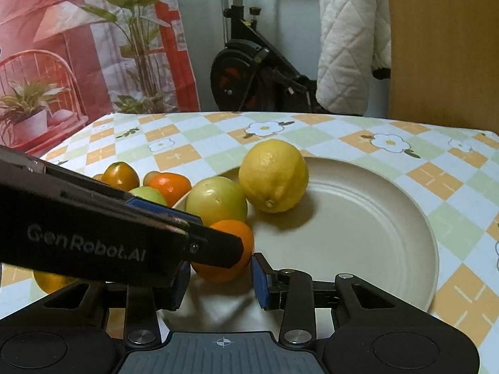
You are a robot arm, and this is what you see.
If they were exactly equal in size, which would fill less of the frame: the exercise bike at (x=253, y=76) or the small orange at (x=174, y=187)?
A. the small orange B. the exercise bike
B. the exercise bike
To guard the small orange at (x=174, y=187) against a sideways collision with the lemon at (x=272, y=172), on which side of the small orange at (x=174, y=187) should a bumper go, right or left?
A. right B. left
A. right
Suppose a person claims the lemon at (x=272, y=172) is closer to the lens than the exercise bike at (x=253, y=76). Is that person right or wrong?
A. right B. wrong
A. right
